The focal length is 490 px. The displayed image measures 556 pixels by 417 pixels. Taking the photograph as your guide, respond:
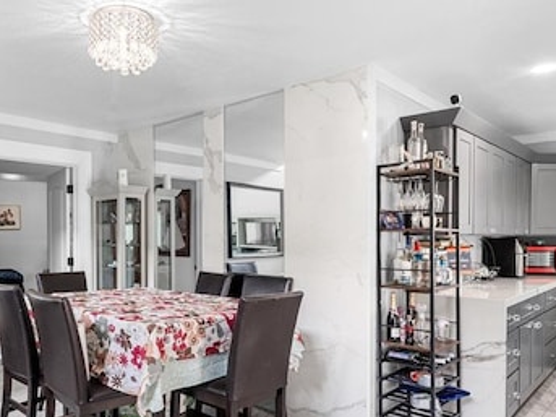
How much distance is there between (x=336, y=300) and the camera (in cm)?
316

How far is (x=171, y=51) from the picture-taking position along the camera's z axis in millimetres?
2805

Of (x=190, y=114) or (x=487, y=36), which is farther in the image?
(x=190, y=114)

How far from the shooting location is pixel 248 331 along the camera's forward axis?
2115mm

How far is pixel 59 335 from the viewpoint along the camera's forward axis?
2005 millimetres

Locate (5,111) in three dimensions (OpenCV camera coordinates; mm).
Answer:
(-2230, -801, 3854)

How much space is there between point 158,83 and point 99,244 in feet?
6.17

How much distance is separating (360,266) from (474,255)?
2.24 metres

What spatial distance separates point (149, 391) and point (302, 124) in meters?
2.06

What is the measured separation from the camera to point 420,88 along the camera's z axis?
3.67 m

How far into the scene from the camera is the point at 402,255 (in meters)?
3.20

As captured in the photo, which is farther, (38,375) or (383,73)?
(383,73)

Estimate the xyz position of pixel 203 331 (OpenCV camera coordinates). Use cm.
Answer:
(-36, 58, 227)

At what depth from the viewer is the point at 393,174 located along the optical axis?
3.12m

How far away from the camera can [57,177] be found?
5748 millimetres

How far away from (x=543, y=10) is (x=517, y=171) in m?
2.58

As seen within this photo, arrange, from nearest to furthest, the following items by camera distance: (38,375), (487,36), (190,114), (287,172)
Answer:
(38,375) → (487,36) → (287,172) → (190,114)

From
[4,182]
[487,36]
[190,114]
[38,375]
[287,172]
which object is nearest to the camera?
[38,375]

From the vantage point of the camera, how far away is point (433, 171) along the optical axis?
9.64 ft

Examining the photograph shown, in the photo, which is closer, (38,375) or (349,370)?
(38,375)

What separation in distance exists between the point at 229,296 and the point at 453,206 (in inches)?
62.3

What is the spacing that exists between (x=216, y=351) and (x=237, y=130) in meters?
2.02

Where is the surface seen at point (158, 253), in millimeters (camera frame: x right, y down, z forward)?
(-1104, 415, 4393)
